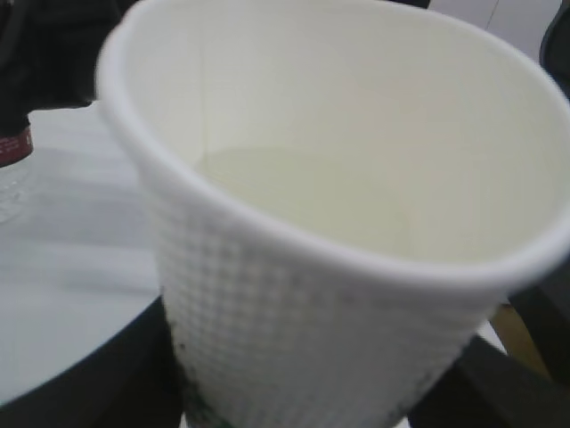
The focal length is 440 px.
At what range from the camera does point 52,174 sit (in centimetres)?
31.0

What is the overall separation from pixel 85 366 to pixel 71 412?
1.0 cm

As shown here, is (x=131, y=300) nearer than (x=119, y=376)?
No

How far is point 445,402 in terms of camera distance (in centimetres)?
7.4

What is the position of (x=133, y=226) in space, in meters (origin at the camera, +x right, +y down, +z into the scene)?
(-0.100, 0.018, 0.288)

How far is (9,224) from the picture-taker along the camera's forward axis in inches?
10.31

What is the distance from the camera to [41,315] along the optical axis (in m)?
0.22

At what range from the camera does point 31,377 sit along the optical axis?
19.4 cm

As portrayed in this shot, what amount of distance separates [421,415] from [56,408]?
61 millimetres

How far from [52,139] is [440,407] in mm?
350

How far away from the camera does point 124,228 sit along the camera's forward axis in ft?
0.94

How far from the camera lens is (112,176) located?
1.070 ft

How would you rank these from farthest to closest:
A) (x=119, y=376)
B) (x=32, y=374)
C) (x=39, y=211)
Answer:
(x=39, y=211) → (x=32, y=374) → (x=119, y=376)

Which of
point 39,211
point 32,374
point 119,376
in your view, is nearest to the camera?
point 119,376

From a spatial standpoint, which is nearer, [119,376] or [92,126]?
[119,376]

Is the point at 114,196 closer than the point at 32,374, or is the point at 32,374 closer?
the point at 32,374

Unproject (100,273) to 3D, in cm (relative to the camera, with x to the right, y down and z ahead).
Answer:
(-10.5, 4.2, 25.1)

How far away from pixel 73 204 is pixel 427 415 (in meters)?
0.27

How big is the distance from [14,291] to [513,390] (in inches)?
9.25

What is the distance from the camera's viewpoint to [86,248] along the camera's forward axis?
0.862 ft

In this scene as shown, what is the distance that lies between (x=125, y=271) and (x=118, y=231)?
0.04m

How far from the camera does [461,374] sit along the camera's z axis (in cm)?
7.0

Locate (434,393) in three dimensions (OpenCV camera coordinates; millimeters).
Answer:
(26, 34, 77)
